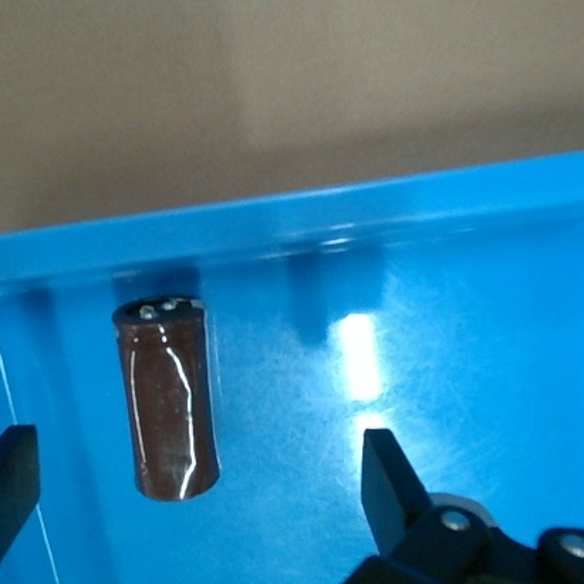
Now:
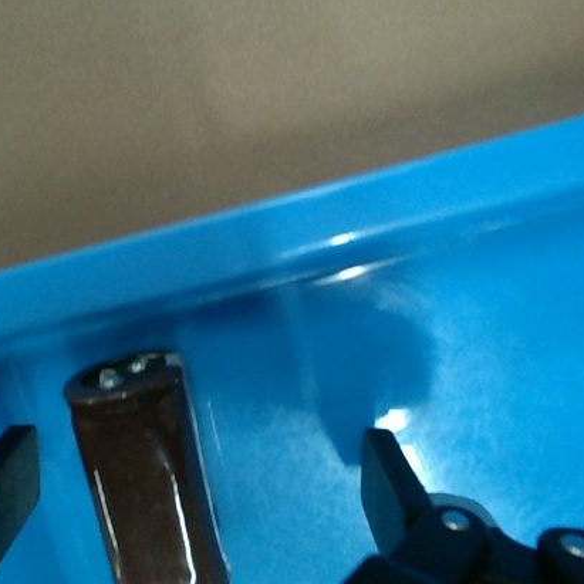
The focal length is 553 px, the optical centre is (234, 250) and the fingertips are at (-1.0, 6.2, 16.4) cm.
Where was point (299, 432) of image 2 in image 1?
[285, 371]
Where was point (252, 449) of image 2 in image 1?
[247, 380]
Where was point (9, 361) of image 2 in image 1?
[66, 291]
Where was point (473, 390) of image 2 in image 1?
[423, 354]
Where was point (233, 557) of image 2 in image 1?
[223, 461]
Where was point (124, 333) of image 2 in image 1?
[157, 279]
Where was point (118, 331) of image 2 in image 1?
[153, 277]
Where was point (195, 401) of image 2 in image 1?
[210, 338]
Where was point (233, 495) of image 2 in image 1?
[227, 413]
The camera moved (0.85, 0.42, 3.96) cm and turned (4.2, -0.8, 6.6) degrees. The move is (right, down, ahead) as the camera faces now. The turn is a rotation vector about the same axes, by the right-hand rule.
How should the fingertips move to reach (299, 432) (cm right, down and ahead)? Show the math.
In image 1: (285, 371)
Lens distortion: small
Corrected for the turn = (285, 371) rotated by (-4.2, 0.8, -6.6) degrees = (310, 407)
Disparity in y = 407 - 432 = -25 px
Pixels from centre = 407 - 250 = 157 px
Depth = (focal length * move down - pixels from centre * move ahead) / disparity = (553 * 0.42 - 157 * 3.96) / (-25) = (232.26 - 621.72) / (-25) = -389.46 / (-25) = 15.6 cm
Right of the camera = (x - centre x) * depth / focal length = (299 - 234) * 15.6 / 553 = 1.8 cm
Down from the camera = (y - centre y) * depth / focal length = (432 - 250) * 15.6 / 553 = 5.1 cm
Offset = (right, down, depth) - fingertips = (1.8, 5.1, 15.6) - (-1.0, 6.2, 16.4) = (2.8, -1.1, -0.8) cm
Is that point where the fingertips would close? maybe
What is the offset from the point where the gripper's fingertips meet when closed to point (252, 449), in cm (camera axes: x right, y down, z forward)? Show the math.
In image 1: (247, 380)
Lens distortion: small
Corrected for the turn = (247, 380) rotated by (-4.2, 0.8, -6.6) degrees = (273, 421)
Disparity in y = 421 - 449 = -28 px
Pixels from centre = 421 - 250 = 171 px
Depth = (focal length * move down - pixels from centre * move ahead) / disparity = (553 * 0.42 - 171 * 3.96) / (-28) = (232.26 - 677.16) / (-28) = -444.9 / (-28) = 15.9 cm
Right of the camera = (x - centre x) * depth / focal length = (252 - 234) * 15.9 / 553 = 0.5 cm
Down from the camera = (y - centre y) * depth / focal length = (449 - 250) * 15.9 / 553 = 5.7 cm
Offset = (right, down, depth) - fingertips = (0.5, 5.7, 15.9) - (-1.0, 6.2, 16.4) = (1.5, -0.5, -0.5) cm
Is that point where the fingertips would close? yes
